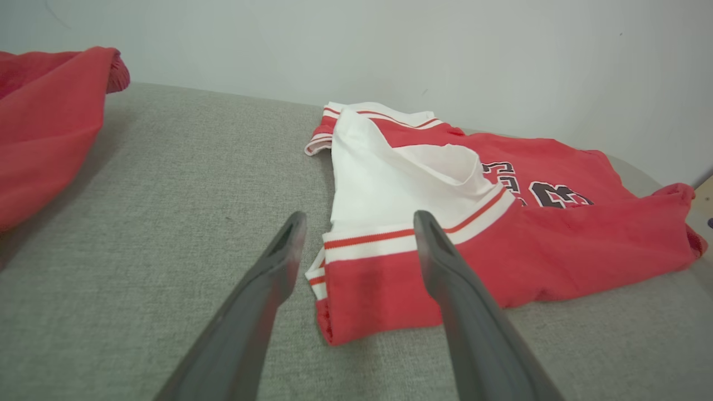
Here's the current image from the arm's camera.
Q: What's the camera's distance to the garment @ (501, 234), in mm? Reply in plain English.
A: From the lens, the garment @ (501, 234) is about 175 millimetres away.
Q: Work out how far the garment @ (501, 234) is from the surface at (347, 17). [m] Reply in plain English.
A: Taking depth into account, the garment @ (501, 234) and the surface at (347, 17) are 0.395 metres apart.
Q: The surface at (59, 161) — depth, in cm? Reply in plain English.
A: The estimated depth of the surface at (59, 161) from the camera is 12.5 centimetres.
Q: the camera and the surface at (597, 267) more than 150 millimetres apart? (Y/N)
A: Y.
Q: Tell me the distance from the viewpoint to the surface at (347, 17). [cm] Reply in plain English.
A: The depth of the surface at (347, 17) is 39.7 centimetres.
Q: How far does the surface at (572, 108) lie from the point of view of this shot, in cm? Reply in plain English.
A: From the lens, the surface at (572, 108) is about 58.7 centimetres away.
